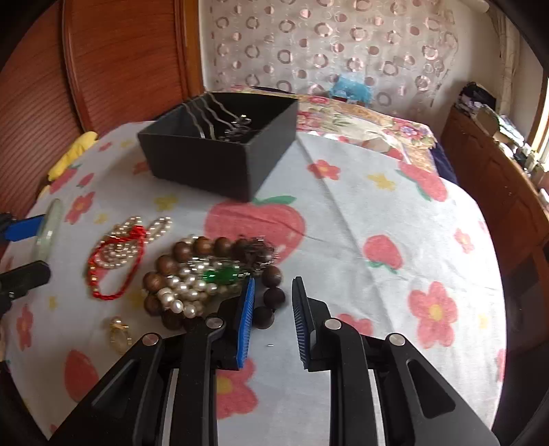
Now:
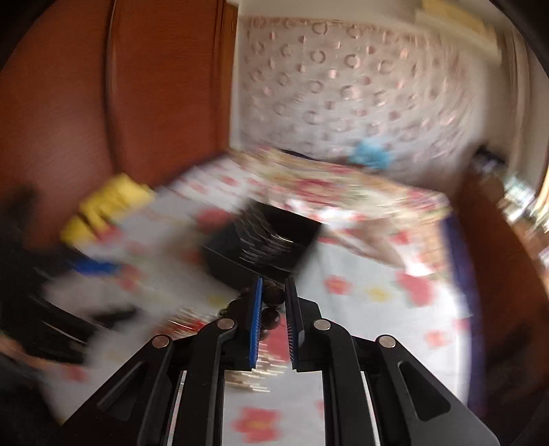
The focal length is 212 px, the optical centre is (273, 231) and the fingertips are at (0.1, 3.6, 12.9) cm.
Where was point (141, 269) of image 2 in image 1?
[86, 196]
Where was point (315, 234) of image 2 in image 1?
[287, 110]
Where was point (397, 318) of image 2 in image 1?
[412, 210]
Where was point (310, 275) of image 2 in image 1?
[288, 161]
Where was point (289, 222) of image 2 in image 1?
[252, 106]
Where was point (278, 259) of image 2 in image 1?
[241, 136]
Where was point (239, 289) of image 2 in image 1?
[197, 187]
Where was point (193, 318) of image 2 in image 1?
[136, 228]
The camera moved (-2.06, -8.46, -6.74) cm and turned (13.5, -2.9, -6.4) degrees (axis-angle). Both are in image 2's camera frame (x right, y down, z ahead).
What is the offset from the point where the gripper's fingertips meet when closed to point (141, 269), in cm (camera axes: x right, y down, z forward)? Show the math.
Same point in image 1: (86, 196)
Lens distortion: too large to triangulate
Estimated depth ≈ 28.1 cm
Right of the camera ≈ -20.7 cm
Down from the camera ≈ 6.1 cm
From the fingertips = (right, down, depth) − fingertips = (-20.7, 6.1, 28.1) − (0.1, 3.6, 12.9) = (-20.8, 2.5, 15.2) cm
Is that point where the fingertips would close? no
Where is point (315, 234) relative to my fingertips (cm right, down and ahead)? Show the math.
Same point in image 1: (287, 110)
Lens distortion: too large to triangulate
Estimated depth ≈ 30.1 cm
Right of the camera ≈ 6.1 cm
Down from the camera ≈ 0.5 cm
From the fingertips = (right, down, depth) − fingertips = (6.1, 0.5, 30.1) − (0.1, 3.6, 12.9) = (6.0, -3.1, 17.2) cm
Is that point where the fingertips would close? no
